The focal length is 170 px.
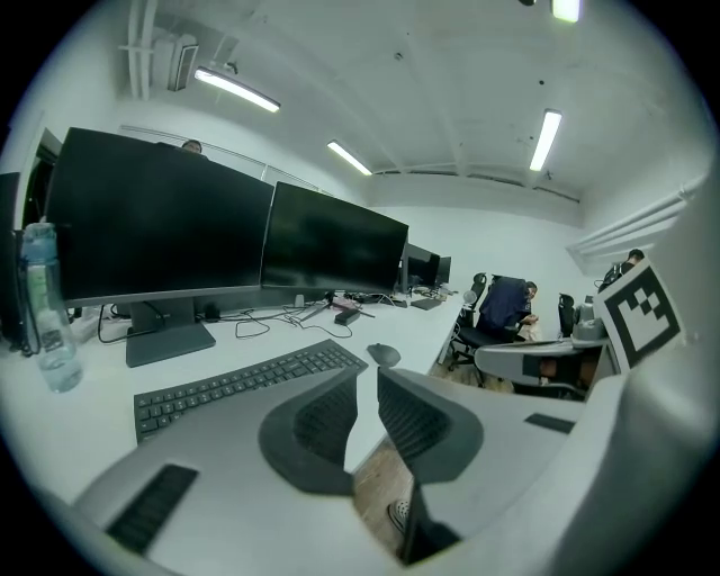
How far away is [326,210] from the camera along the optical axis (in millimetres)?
577

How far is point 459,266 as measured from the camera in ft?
10.855

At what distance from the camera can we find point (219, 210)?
0.318 m

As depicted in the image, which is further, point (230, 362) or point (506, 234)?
point (506, 234)

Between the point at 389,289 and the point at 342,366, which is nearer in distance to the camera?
the point at 342,366

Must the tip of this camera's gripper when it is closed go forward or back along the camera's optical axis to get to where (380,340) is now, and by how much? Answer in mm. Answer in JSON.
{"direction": "forward", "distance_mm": 440}

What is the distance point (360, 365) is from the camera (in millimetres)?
366

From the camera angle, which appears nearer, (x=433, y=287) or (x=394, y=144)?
(x=433, y=287)

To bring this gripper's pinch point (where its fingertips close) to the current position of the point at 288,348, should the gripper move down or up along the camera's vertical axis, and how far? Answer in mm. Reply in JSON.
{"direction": "down", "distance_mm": 105}

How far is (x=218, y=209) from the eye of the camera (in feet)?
1.033

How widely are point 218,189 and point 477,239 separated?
13.035 ft

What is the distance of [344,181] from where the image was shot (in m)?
3.696

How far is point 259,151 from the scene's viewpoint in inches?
81.77

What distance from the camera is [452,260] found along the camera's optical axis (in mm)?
3382

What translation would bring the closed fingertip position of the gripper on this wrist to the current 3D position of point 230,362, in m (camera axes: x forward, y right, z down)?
(0.176, -0.291, 0.108)

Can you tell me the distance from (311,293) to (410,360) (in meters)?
0.529

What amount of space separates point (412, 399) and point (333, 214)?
62.8 cm

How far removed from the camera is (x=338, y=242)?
0.641m

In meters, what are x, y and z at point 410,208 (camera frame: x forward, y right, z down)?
(3.891, 1.116, -1.914)

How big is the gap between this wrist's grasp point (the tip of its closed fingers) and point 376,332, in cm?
50.9

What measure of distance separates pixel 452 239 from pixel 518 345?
3.862m

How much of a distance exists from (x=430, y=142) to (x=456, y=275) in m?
2.778

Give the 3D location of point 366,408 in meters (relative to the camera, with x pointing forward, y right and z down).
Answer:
(0.257, 0.003, 0.213)

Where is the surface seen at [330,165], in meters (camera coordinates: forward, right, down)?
(3.239, -0.755, -2.650)

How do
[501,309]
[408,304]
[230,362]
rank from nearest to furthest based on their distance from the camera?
[230,362], [408,304], [501,309]

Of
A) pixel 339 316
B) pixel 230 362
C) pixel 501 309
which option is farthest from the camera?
pixel 501 309

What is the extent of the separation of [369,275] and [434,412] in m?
0.721
